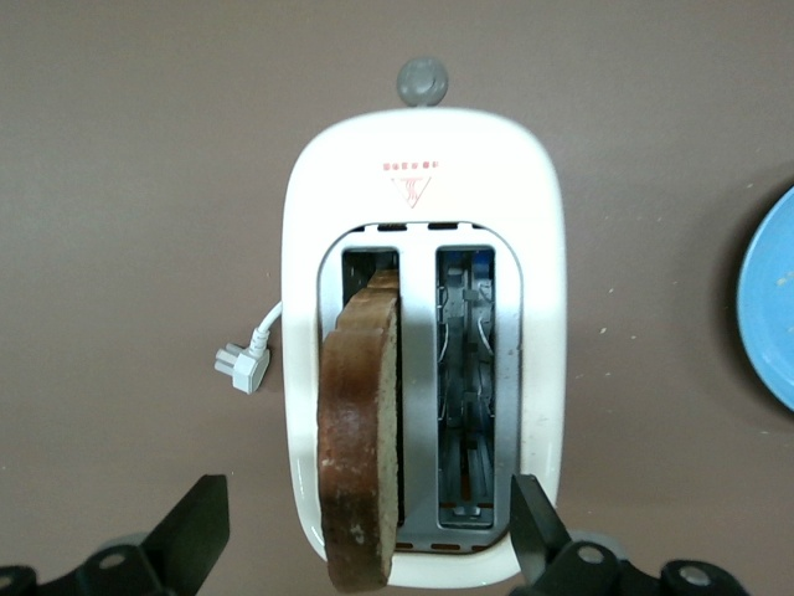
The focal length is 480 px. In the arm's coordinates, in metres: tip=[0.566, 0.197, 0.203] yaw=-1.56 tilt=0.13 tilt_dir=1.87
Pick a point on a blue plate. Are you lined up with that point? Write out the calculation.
Blue plate: at (767, 267)
Going straight down, the gripper lands at: (371, 485)
Gap right in the image ≈ 0.241 m
Gap up in the image ≈ 0.060 m
Image right, in the arm's axes = (cos(yaw), sin(yaw)) = (cos(-1.56), sin(-1.56)) = (0.011, -1.000)
Image up, in the arm's axes = (-sin(yaw), cos(yaw)) = (1.000, 0.011)
Move = gap right × image right + gap up × image up = 0.241 × (0.011, -1.000) + 0.060 × (1.000, 0.011) = (0.063, -0.240) m
New position = tip + move = (0.566, 0.197) + (0.063, -0.240) = (0.629, -0.043) m
Length of the move = √(0.063² + (-0.240)²) = 0.248 m
Lined up (within 0.02 m)? 0.248 ≥ 0.02, so no
